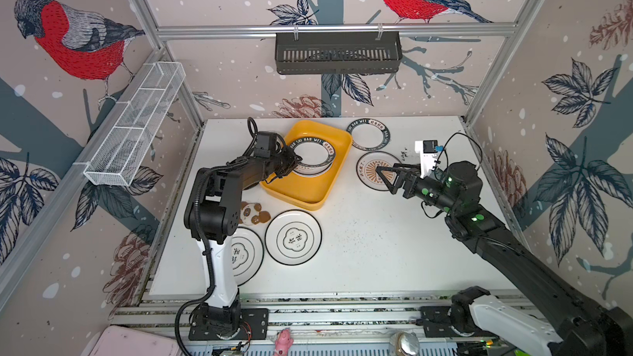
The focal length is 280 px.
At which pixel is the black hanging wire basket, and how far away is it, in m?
(379, 52), 0.954 m
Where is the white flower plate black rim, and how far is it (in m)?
(293, 237), 0.893 m
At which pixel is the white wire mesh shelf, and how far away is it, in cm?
(165, 78), 93.9 cm
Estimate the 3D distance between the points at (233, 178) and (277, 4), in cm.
62.1
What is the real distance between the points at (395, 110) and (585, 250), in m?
0.753
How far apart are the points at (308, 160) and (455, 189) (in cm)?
54.8
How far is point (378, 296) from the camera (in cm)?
81.0
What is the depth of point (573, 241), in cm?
75.4
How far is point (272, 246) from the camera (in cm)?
87.6
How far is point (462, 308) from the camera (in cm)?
65.9
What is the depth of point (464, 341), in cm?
71.9
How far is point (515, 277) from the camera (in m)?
0.556
